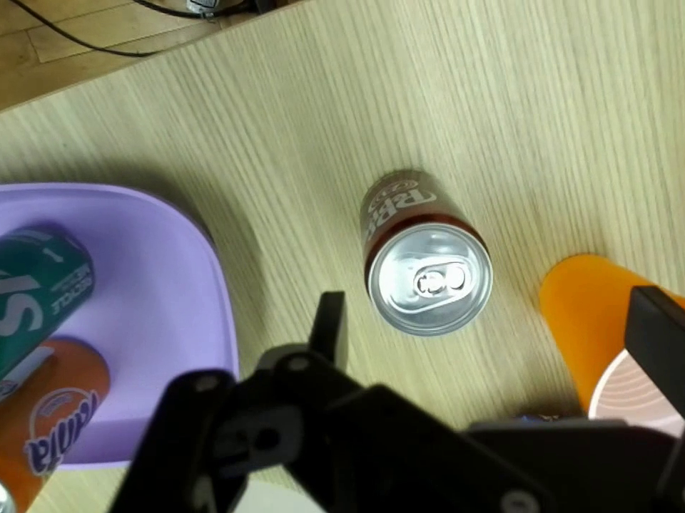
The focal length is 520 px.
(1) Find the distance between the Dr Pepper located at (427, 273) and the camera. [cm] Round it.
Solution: 22 cm.
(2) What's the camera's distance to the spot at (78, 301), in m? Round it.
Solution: 0.31 m.
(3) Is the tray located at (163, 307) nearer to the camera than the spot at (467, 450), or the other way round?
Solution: The spot at (467, 450).
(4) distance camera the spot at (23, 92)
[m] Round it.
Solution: 1.00 m.
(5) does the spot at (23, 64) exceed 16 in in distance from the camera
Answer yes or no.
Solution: Yes.
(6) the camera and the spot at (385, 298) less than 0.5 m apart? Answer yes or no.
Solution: Yes.
